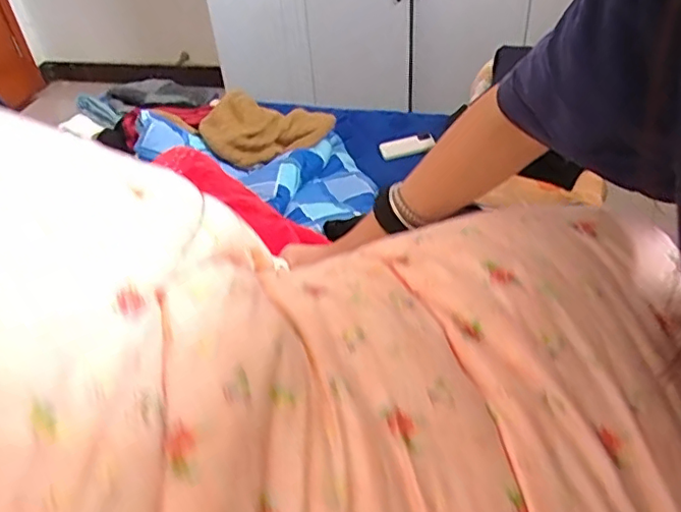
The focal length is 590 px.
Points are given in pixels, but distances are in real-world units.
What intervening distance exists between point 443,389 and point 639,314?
161 millimetres

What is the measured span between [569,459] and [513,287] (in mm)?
117

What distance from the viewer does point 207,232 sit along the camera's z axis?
16.31 inches

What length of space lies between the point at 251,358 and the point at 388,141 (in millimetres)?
1432

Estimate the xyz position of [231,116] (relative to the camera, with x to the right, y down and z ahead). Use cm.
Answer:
(-26.2, -33.5, 143.1)

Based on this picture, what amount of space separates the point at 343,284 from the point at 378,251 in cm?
8.1

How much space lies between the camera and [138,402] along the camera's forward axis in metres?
0.269

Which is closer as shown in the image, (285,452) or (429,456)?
(285,452)

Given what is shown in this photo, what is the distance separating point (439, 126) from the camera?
5.656ft

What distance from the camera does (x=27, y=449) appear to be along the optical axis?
229mm

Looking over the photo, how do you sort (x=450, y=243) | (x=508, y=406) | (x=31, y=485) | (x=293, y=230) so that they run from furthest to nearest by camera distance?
(x=293, y=230), (x=450, y=243), (x=508, y=406), (x=31, y=485)

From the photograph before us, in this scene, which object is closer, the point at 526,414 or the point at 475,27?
the point at 526,414

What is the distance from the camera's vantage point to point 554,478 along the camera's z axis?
32.8 cm

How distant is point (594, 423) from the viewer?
356 millimetres

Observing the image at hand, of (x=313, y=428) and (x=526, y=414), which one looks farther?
(x=526, y=414)

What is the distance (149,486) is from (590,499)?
23.5 cm

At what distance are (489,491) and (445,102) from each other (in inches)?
75.89

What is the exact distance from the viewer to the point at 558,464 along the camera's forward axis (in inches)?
13.12

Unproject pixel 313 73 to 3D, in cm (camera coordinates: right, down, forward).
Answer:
(-11.6, -76.1, 250.4)

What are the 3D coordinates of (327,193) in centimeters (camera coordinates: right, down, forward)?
(-3.2, -14.6, 140.4)

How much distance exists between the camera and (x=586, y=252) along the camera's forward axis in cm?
43.5

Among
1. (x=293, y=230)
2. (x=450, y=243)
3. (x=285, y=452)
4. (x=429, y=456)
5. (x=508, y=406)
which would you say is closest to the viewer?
(x=285, y=452)

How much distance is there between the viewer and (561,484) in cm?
32.7
